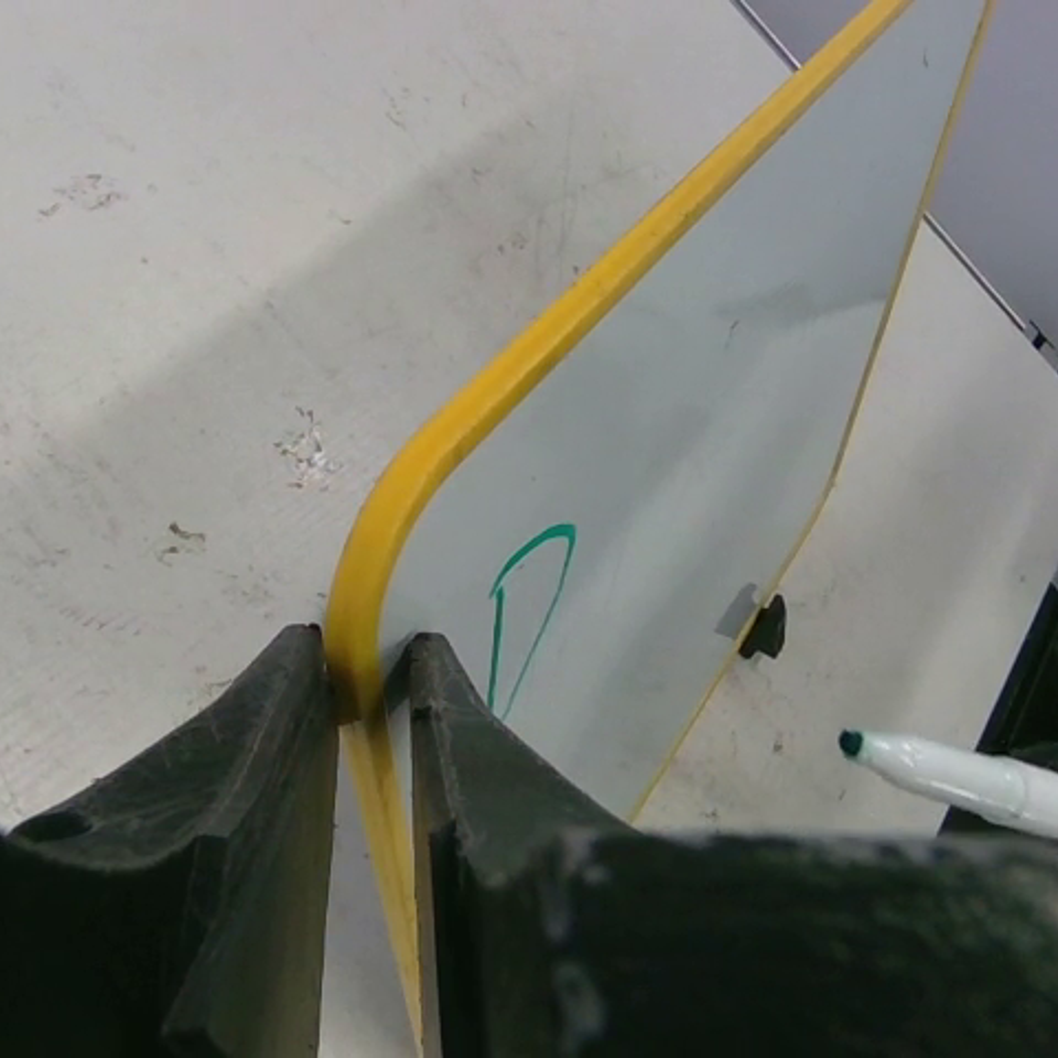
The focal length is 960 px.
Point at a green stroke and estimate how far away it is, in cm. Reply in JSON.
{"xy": [558, 530], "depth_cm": 18.2}
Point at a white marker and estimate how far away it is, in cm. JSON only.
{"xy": [1039, 803], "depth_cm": 14.4}
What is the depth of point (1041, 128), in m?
0.663
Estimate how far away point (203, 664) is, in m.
0.354
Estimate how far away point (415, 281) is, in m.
0.461
